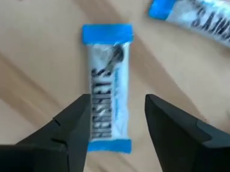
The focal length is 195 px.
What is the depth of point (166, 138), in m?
0.082
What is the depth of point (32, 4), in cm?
12.5
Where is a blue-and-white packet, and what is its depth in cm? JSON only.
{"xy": [107, 88], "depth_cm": 13.1}
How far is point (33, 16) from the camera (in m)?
0.126
